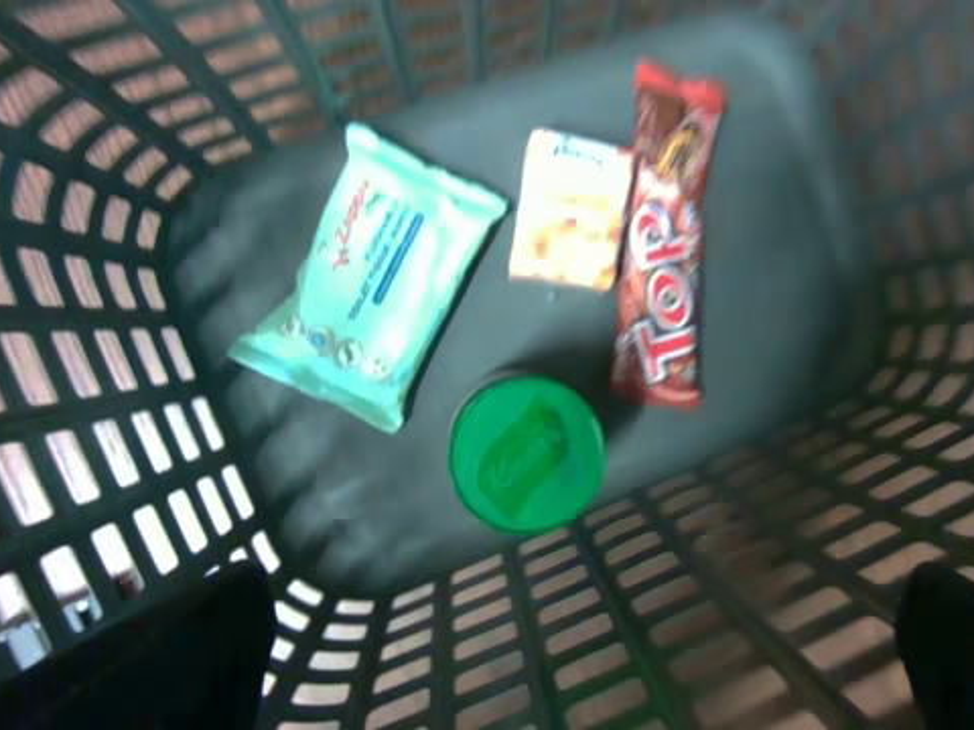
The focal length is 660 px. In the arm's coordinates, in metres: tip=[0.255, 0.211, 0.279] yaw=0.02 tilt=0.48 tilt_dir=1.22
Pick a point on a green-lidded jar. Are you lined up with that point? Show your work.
Green-lidded jar: at (528, 455)
Where the gripper would land: (498, 441)
Error right in the image: about 0.013 m
Error up in the image: about -0.005 m
Image right, in the arm's axes = (cos(yaw), sin(yaw)) = (cos(0.02), sin(0.02)) = (1.000, 0.020)
Image up, in the arm's axes = (-sin(yaw), cos(yaw)) = (-0.020, 1.000)
Move = error right * image right + error up * image up = 0.013 * (1.000, 0.020) + (-0.005) * (-0.020, 1.000) = (0.013, -0.005) m
Target = tip + move = (0.255, 0.211) + (0.013, -0.005) = (0.268, 0.206) m
Distance to move = sqrt(0.013^2 + (-0.005)^2) = 0.014 m
Lined up (within 0.02 m)? 0.014 < 0.02, so yes
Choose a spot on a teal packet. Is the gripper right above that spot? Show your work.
Teal packet: at (339, 343)
Where the gripper would land: (498, 441)
Error right in the image: about -0.072 m
Error up in the image: about 0.039 m
Image right, in the arm's axes = (cos(yaw), sin(yaw)) = (cos(0.02), sin(0.02)) = (1.000, 0.020)
Image up, in the arm's axes = (-sin(yaw), cos(yaw)) = (-0.020, 1.000)
Move = error right * image right + error up * image up = -0.072 * (1.000, 0.020) + 0.039 * (-0.020, 1.000) = (-0.073, 0.038) m
Target = tip + move = (0.255, 0.211) + (-0.073, 0.038) = (0.182, 0.249) m
Distance to move = sqrt((-0.073)^2 + 0.038^2) = 0.082 m
Lined up (within 0.02 m)? 0.082 >= 0.02, so no
